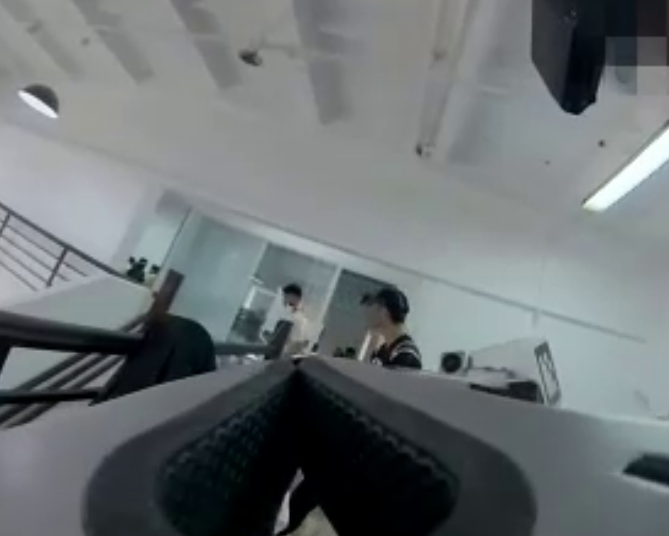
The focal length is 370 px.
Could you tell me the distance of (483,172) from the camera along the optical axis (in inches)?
121.63

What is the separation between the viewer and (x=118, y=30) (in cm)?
263.2

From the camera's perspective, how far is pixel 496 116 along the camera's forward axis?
2394mm

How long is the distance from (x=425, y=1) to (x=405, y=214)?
1.81 meters

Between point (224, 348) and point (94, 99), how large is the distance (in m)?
3.69

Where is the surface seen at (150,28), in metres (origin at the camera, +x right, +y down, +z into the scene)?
(-1.608, -2.041, 2.525)

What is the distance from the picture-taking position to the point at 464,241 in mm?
3168

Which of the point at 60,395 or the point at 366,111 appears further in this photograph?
the point at 366,111

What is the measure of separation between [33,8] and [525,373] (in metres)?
4.57

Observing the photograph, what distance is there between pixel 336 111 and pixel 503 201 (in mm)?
1715

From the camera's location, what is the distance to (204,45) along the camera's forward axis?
2.58 m

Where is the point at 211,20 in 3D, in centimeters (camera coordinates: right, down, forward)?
(-96.4, -193.1, 238.3)

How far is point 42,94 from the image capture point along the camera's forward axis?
8.295ft

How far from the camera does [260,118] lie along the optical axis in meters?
3.38

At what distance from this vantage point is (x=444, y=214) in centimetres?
320.9

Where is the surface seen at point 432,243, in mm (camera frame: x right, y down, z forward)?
(848, -195, 3191)

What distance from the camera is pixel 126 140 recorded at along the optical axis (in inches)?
134.87

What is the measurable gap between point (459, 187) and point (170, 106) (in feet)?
10.05

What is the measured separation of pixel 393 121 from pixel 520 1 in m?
1.51
